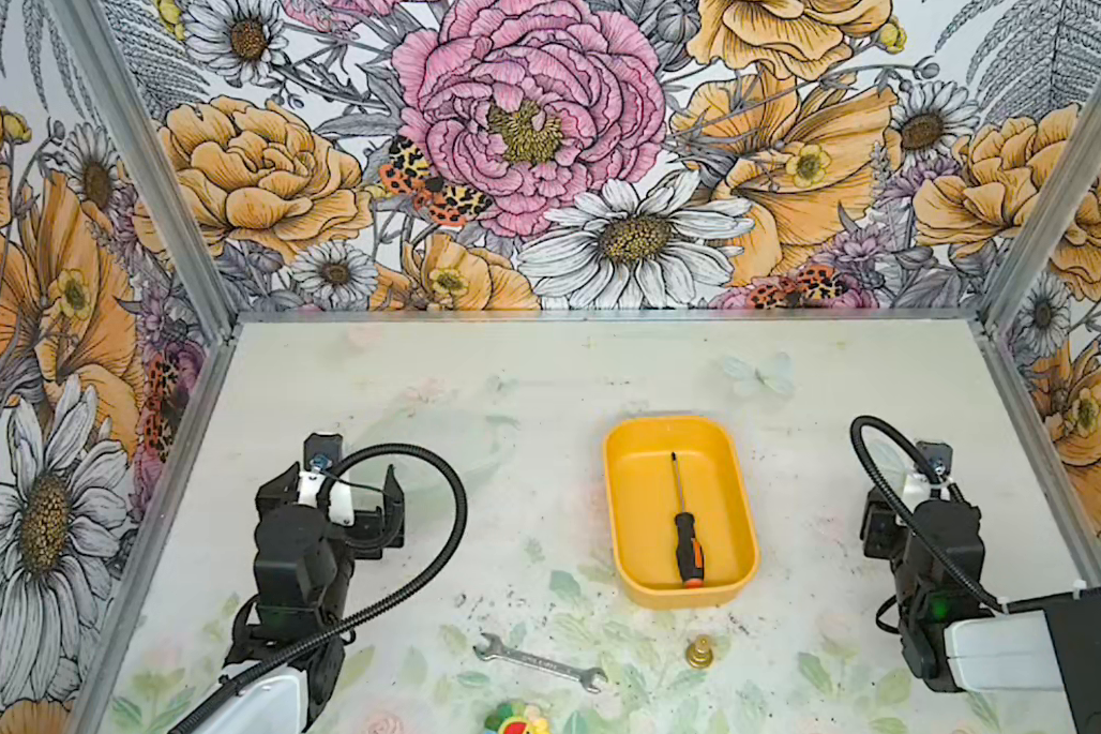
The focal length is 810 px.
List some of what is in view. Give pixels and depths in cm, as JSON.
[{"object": "orange black handled screwdriver", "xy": [691, 560], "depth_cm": 94.2}, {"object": "yellow plastic bin", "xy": [714, 476], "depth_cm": 105.6}, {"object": "rainbow flower toy", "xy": [515, 732], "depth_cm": 83.2}, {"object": "silver metal wrench", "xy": [495, 650], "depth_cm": 90.1}]
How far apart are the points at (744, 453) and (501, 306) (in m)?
0.449
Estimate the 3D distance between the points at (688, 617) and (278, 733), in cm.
48.3
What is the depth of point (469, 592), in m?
0.947
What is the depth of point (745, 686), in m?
0.882
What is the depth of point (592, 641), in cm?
91.4
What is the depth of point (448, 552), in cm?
67.1
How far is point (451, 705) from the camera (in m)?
0.872
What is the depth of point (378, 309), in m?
1.285
